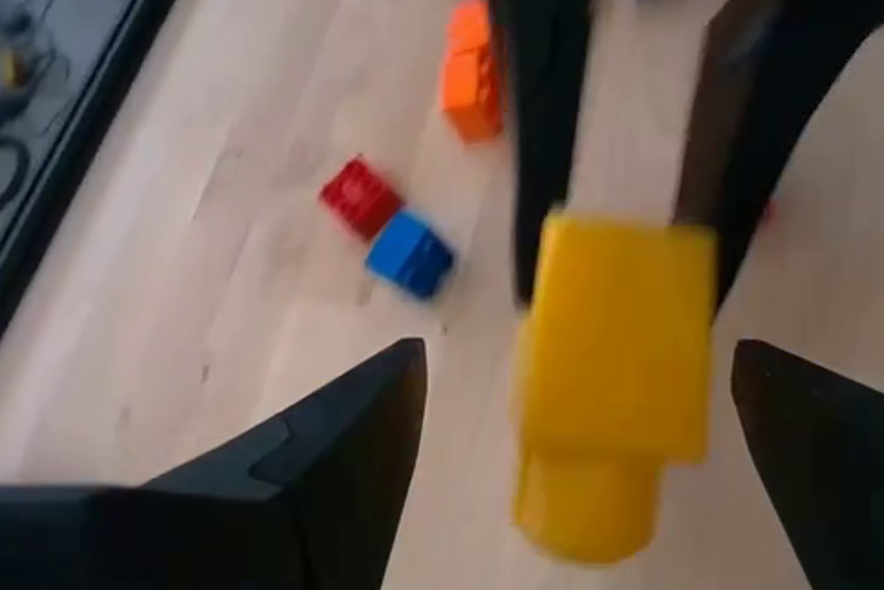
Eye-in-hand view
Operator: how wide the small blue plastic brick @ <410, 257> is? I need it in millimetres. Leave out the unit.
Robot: 37
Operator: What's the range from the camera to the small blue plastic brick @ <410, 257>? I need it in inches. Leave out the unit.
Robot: 10.5
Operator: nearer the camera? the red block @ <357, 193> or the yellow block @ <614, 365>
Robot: yellow block
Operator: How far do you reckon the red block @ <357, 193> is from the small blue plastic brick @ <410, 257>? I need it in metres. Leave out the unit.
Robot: 0.060
